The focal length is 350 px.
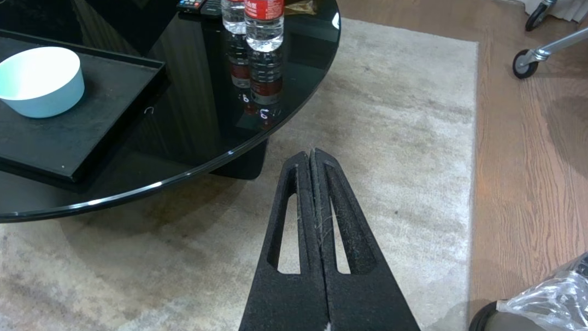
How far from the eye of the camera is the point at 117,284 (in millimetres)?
778

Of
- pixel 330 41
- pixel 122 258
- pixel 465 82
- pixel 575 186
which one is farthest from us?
pixel 465 82

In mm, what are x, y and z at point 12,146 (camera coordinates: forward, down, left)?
(456, -25, 378)

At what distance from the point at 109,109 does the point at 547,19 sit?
1.776 metres

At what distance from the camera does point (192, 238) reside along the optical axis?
2.807ft

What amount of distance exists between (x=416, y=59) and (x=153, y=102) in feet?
3.551

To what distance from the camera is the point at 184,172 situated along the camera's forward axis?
0.453 m

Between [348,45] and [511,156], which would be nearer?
[511,156]

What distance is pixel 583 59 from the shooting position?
1.385 meters

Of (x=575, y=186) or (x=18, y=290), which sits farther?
(x=575, y=186)

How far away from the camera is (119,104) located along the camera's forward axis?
20.36 inches

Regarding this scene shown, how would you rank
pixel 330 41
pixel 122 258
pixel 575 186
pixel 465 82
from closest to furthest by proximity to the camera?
pixel 330 41, pixel 122 258, pixel 575 186, pixel 465 82

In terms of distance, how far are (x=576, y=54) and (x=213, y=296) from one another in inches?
62.11

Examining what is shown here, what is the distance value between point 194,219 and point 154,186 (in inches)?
18.62

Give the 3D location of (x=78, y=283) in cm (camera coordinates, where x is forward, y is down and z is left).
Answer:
(77.5, 26.9, 49.4)

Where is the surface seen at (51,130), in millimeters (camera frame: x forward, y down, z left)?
(478, -49, 340)

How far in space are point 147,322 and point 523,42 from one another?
1.630 metres

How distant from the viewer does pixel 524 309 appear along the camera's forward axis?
0.496 meters

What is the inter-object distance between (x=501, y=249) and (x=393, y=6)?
1136mm

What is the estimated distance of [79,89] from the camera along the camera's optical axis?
513mm

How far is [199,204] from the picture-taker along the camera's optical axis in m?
0.919

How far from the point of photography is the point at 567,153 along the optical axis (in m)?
1.098
